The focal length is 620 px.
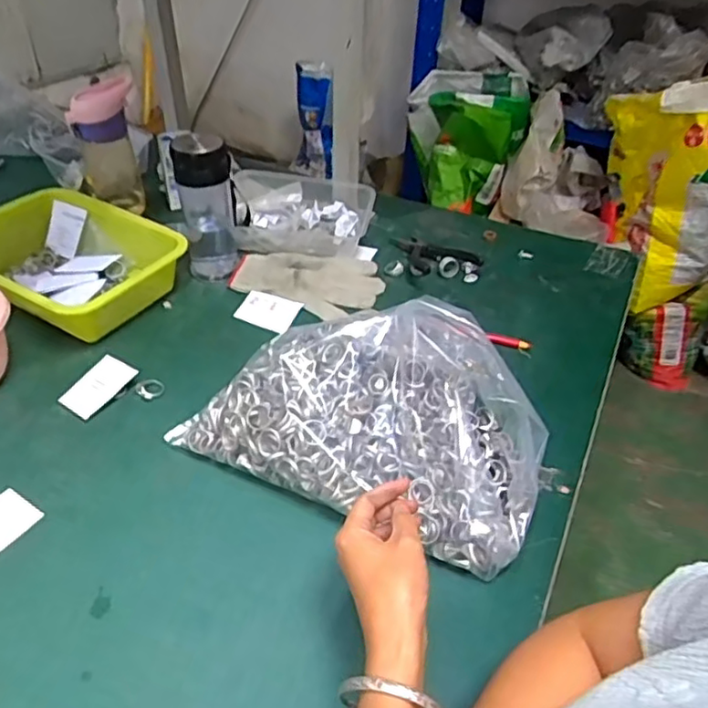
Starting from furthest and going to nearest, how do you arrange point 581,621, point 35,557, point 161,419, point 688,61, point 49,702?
point 688,61, point 161,419, point 35,557, point 49,702, point 581,621

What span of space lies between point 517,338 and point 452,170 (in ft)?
3.983

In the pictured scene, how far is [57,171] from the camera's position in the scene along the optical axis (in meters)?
1.001

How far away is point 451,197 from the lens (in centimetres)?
188.0

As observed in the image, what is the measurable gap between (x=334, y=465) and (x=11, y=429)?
0.341m

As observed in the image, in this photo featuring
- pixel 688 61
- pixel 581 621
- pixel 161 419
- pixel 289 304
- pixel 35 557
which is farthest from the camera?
pixel 688 61

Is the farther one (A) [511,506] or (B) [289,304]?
(B) [289,304]

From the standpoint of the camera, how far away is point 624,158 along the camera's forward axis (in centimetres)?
160.8

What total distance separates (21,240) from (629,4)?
177.0 centimetres

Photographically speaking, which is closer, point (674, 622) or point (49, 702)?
point (674, 622)

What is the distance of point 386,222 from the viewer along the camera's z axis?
3.148 feet

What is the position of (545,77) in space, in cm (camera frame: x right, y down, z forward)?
(57.6, -83.4, 185.5)

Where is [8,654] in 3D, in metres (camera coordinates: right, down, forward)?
(-0.260, 0.226, 0.463)

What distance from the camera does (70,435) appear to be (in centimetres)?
62.5

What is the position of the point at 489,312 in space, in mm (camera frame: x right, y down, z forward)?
(174, -53, 790)

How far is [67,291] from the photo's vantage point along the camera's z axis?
753mm

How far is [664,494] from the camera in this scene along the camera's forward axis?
4.935 ft

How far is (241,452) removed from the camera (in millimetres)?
583

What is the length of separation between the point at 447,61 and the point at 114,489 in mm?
1780

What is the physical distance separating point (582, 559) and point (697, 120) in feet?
3.482

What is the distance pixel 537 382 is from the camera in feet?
2.330

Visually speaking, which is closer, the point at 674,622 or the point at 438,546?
the point at 674,622

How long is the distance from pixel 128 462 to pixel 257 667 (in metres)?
0.242
